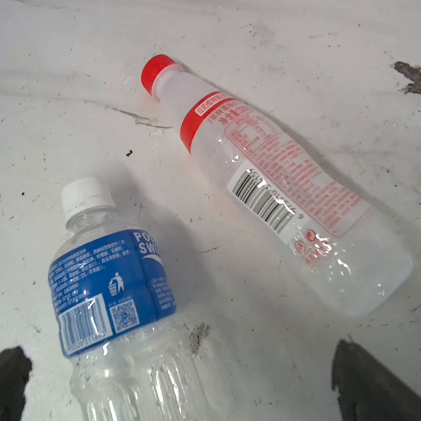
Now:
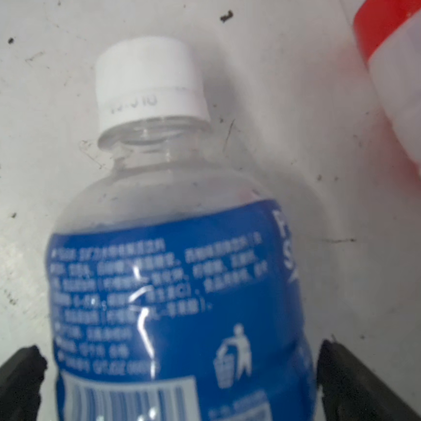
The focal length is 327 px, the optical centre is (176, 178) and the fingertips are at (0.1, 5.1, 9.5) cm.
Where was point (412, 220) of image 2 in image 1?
[244, 229]
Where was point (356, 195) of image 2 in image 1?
[212, 224]
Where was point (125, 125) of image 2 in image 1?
[74, 215]
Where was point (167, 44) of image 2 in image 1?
[86, 179]
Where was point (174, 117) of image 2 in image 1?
[93, 207]
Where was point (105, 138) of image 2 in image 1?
[68, 223]
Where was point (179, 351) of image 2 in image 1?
[95, 285]
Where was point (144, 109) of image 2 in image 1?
[80, 207]
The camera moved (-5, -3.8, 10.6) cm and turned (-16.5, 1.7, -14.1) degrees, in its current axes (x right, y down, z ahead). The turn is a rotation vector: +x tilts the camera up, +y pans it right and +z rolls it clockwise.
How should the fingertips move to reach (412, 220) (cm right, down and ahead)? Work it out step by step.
Match in image 1: (244, 229)
Lens distortion: small
Corrected for the turn = (244, 229) rotated by (16.5, -1.7, 14.1) degrees = (231, 149)
Disparity in x = 231 − 412 = -181 px
Pixels from centre = 231 − 176 = 55 px
Depth = (focal length × move right − pixels from centre × move ahead) ÷ disparity = (327 × (-5) − 55 × 10.6) ÷ (-181) = (-1635 − 583) ÷ (-181) = -2218 ÷ (-181) = 12.3 cm
Right of the camera = (x − centre x) × depth ÷ focal length = (412 − 176) × 12.3 ÷ 327 = 8.9 cm
Down from the camera = (y − centre y) × depth ÷ focal length = (220 − 178) × 12.3 ÷ 327 = 1.6 cm
Offset = (right, down, depth) − fingertips = (8.9, 1.6, 12.3) − (0.1, 5.1, 9.5) = (8.8, -3.5, 2.8) cm
Between the fingers? no
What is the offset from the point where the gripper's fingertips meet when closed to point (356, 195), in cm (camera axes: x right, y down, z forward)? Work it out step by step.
Match in image 1: (212, 224)
Lens distortion: small
Corrected for the turn = (212, 224) rotated by (16.5, -1.7, 14.1) degrees = (202, 136)
Disparity in x = 202 − 356 = -154 px
Pixels from centre = 202 − 176 = 26 px
Depth = (focal length × move right − pixels from centre × move ahead) ÷ disparity = (327 × (-5) − 26 × 10.6) ÷ (-154) = (-1635 − 275.6) ÷ (-154) = -1910.6 ÷ (-154) = 12.4 cm
Right of the camera = (x − centre x) × depth ÷ focal length = (356 − 176) × 12.4 ÷ 327 = 6.8 cm
Down from the camera = (y − centre y) × depth ÷ focal length = (195 − 178) × 12.4 ÷ 327 = 0.6 cm
Offset = (right, down, depth) − fingertips = (6.8, 0.6, 12.4) − (0.1, 5.1, 9.5) = (6.7, -4.5, 2.9) cm
Between the fingers? no
